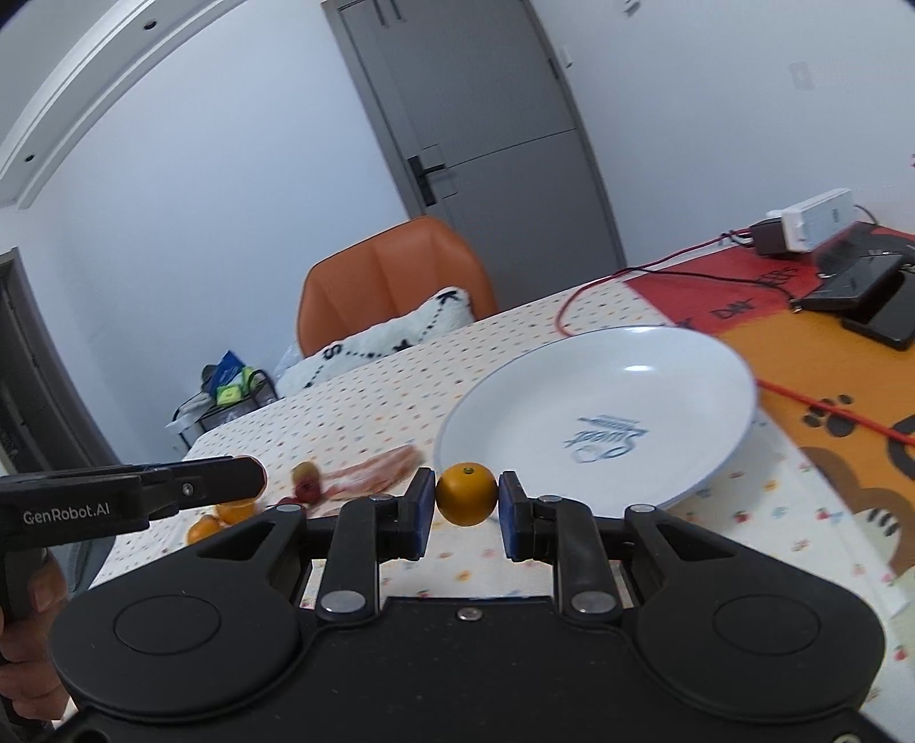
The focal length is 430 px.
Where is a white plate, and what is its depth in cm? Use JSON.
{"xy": [615, 419], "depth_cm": 28.4}
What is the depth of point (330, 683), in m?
0.04
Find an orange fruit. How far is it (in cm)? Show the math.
Position in the image: (465, 491)
Edge pixels: (466, 462), (466, 526)
Apparent size = 526 - 462 = 64 px
Actual size ≈ 2.0 cm
Distance = focal length * actual size / apparent size = 430 * 2.0 / 64 = 13.4 cm
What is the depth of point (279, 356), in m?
2.04
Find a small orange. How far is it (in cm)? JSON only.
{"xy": [205, 522], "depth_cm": 30.9}
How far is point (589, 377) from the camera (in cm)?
32.8
